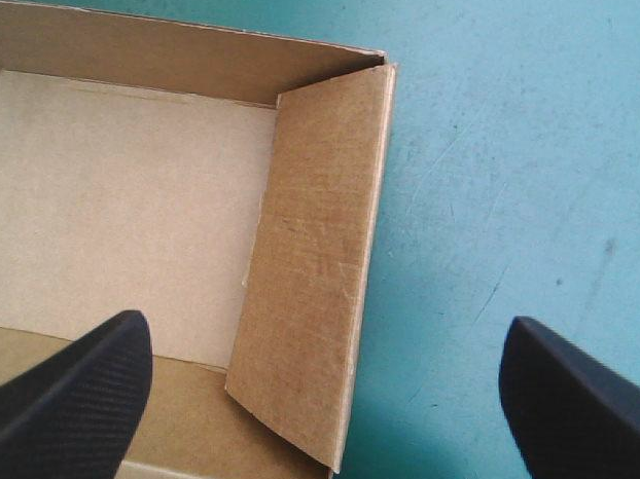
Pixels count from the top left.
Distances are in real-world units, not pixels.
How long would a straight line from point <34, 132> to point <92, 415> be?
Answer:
32 cm
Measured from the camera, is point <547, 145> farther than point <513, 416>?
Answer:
Yes
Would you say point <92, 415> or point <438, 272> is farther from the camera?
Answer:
Point <438, 272>
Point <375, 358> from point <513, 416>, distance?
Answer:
21 cm
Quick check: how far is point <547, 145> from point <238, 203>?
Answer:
20 cm
